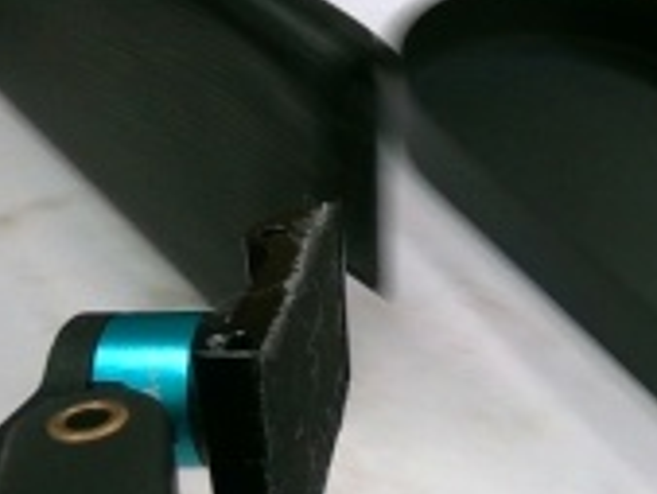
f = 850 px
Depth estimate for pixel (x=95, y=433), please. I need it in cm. 7.5 centimetres.
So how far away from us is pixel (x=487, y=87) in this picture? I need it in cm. 36.9 centimetres.
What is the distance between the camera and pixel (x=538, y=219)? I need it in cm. 25.7 centimetres.
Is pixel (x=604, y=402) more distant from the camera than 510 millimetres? No.
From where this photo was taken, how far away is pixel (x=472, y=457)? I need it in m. 0.224 metres.
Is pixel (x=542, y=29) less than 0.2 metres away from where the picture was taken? No.
